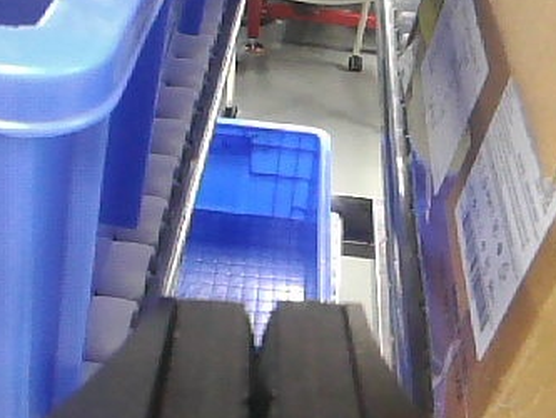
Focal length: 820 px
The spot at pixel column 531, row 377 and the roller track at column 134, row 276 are 18.0 centimeters apart.
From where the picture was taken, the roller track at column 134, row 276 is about 36.4 centimeters away.
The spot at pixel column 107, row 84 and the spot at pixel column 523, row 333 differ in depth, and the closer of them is the spot at pixel column 107, row 84.
